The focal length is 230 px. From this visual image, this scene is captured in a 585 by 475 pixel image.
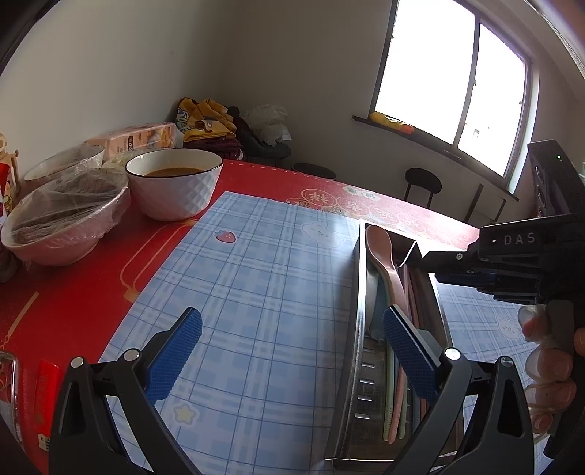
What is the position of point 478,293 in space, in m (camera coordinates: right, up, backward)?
(0.314, -0.085, -0.273)

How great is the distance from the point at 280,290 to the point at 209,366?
103 millimetres

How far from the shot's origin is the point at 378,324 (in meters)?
0.188

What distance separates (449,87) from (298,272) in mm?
1648

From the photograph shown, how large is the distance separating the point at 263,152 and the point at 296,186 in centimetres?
52.8

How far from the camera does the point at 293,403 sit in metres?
0.129

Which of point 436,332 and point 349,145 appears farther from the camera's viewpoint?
point 349,145

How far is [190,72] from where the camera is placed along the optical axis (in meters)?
0.677

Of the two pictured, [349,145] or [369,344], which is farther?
[349,145]

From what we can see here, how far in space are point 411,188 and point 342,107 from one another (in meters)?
0.622

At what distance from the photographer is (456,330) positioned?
20.4 cm

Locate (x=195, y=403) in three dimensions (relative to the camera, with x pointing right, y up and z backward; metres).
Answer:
(-0.064, -0.108, -0.113)

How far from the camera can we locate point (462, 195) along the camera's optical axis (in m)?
1.202

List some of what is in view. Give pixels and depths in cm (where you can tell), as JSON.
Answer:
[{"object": "plastic-wrapped bowl", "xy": [66, 227]}, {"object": "tray", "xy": [360, 292], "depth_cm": 17.8}]

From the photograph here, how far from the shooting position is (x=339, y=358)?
16.6cm

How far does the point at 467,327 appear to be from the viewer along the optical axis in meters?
0.210

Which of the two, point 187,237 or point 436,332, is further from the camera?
point 187,237

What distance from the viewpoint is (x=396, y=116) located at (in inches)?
44.50
